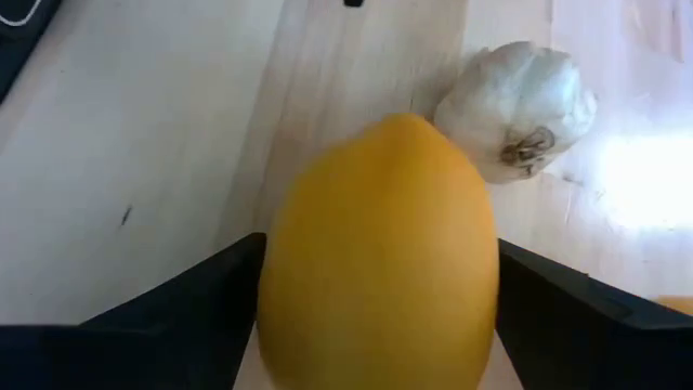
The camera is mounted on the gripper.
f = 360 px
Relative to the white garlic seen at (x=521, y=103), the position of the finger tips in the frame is lower.
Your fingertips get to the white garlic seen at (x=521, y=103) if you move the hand 3.8 cm to the right, 4.5 cm up and 0.5 cm forward.
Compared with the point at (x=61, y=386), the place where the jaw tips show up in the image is higher.
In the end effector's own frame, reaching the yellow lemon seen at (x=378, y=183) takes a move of 0.3 cm to the left, 3.0 cm up and 2.2 cm back.
